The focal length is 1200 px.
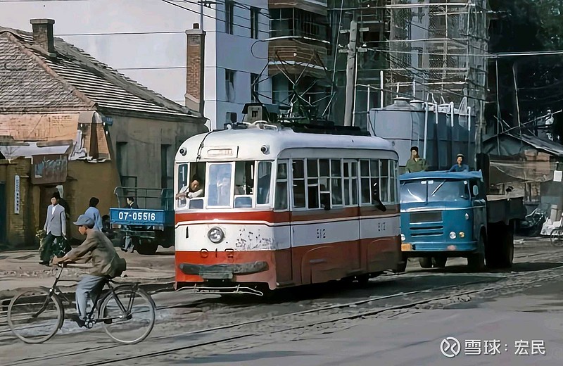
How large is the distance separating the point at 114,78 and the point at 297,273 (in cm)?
2441

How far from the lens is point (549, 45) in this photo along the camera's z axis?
62.4m

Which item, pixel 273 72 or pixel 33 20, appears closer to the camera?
pixel 33 20

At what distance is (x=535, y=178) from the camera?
176ft

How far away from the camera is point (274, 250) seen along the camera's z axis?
17703 mm

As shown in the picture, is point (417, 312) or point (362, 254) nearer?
point (417, 312)

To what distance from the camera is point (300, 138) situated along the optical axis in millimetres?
18688

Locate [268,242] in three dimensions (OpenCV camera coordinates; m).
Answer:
(-0.19, 0.88, 17.67)

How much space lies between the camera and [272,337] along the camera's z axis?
45.1 ft

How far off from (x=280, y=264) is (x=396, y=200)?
4.46 metres

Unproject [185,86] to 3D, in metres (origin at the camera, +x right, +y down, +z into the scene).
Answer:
(-3.44, -3.47, 43.00)

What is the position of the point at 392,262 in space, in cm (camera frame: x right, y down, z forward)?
(198, 142, 2145)

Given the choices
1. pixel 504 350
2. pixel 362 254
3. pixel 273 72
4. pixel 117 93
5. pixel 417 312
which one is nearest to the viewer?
pixel 504 350

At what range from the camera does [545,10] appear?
6228 centimetres

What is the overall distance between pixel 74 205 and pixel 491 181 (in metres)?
23.5

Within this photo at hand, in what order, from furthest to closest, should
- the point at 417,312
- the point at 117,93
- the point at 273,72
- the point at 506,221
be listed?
the point at 273,72, the point at 117,93, the point at 506,221, the point at 417,312

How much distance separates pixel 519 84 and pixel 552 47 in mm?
2581

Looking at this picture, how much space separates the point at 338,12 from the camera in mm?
51156

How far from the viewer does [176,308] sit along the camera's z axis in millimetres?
17703

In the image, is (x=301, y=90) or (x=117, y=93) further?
(x=301, y=90)

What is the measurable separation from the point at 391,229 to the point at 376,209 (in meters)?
0.81

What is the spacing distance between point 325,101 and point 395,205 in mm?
30381

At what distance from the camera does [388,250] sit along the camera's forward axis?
21.3 metres
